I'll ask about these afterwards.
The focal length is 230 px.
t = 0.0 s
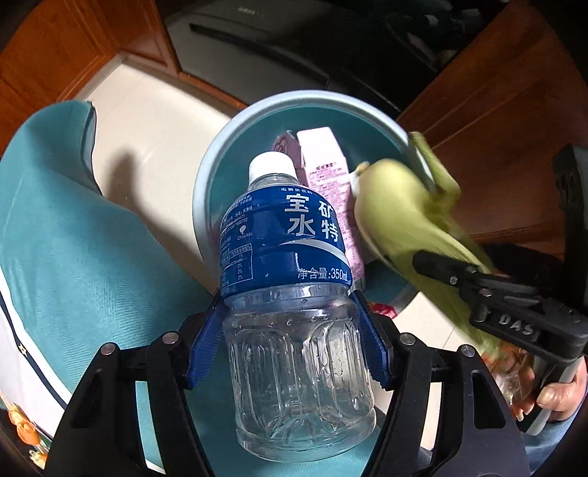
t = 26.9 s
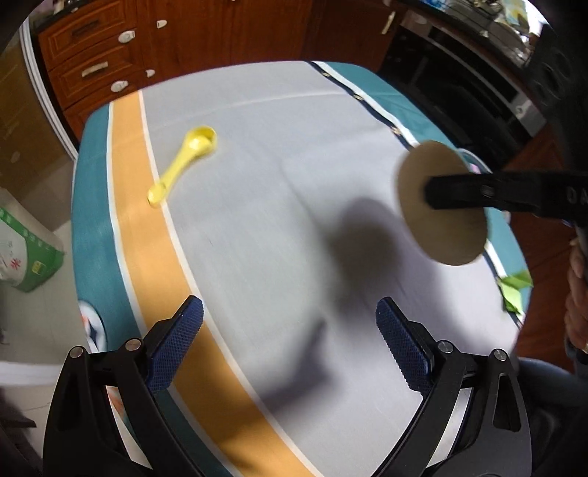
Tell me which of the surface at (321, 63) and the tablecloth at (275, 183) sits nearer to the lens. Of the surface at (321, 63) and the tablecloth at (275, 183), nearest the camera position is the tablecloth at (275, 183).
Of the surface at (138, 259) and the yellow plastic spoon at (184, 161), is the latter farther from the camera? yes
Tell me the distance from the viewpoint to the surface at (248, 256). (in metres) In this image, the depth of the surface at (248, 256) is roughly 0.163 metres.
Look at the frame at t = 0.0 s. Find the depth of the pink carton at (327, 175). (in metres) The depth of the pink carton at (327, 175) is 0.196 metres.
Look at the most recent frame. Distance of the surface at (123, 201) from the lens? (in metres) The surface at (123, 201) sits 0.163 metres from the camera.
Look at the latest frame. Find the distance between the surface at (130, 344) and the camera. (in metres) The camera is separated from the surface at (130, 344) by 0.063 metres.
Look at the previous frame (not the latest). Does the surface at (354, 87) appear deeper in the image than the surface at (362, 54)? yes
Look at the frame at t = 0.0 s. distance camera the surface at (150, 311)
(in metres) Seen from the camera, the surface at (150, 311) lies at a depth of 0.121 metres.
